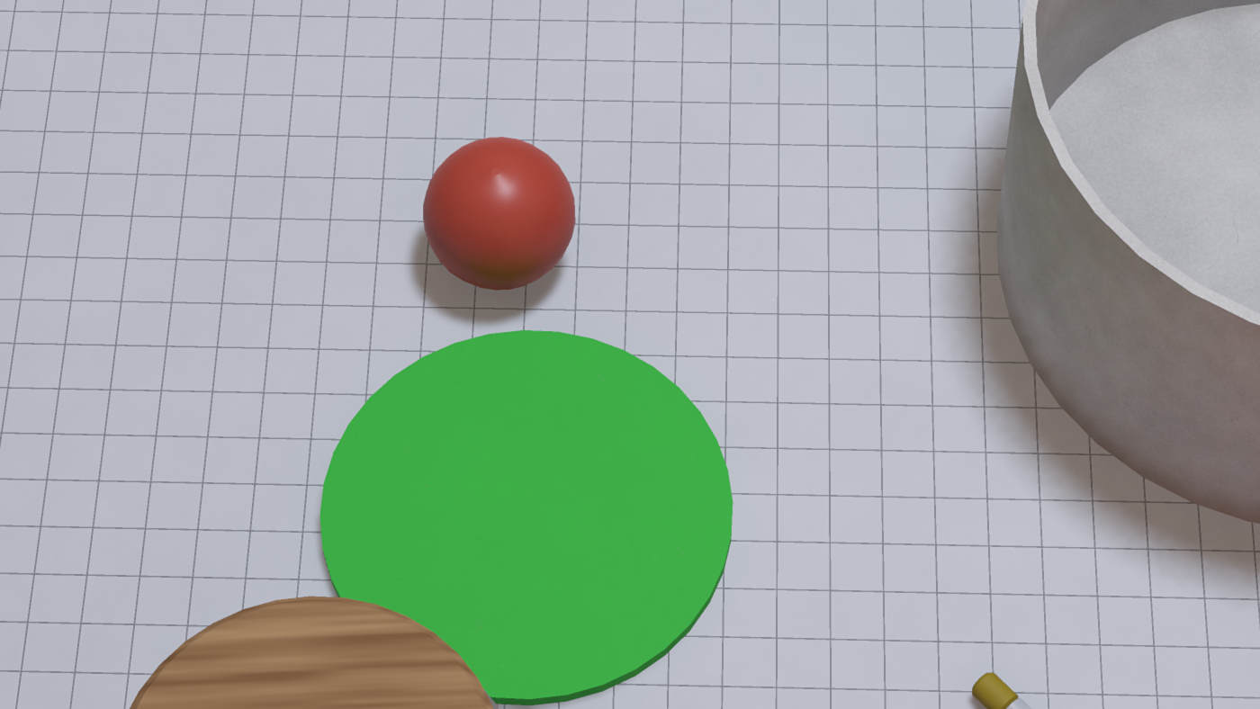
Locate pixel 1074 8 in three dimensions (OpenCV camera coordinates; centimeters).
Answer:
(11.6, -9.0, 81.9)

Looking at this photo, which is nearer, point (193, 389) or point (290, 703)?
point (290, 703)

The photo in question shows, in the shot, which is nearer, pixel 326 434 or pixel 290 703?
pixel 290 703

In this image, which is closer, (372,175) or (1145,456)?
(1145,456)

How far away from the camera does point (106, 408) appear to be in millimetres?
811

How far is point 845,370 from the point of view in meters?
0.815

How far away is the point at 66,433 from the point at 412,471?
0.299 ft

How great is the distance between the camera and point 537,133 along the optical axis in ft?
2.797

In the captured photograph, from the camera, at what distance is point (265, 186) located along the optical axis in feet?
2.772

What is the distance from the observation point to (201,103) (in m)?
0.859

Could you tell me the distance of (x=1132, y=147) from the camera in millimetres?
844

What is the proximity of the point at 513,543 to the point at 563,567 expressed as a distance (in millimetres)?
14

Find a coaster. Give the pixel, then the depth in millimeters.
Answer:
[532, 510], 791 millimeters

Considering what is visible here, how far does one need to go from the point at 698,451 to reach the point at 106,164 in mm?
184

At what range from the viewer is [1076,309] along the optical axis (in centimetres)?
76.6

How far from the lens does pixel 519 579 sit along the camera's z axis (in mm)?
782

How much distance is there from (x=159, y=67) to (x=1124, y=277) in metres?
0.285

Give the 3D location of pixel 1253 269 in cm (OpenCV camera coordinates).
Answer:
(16.4, -2.2, 82.4)
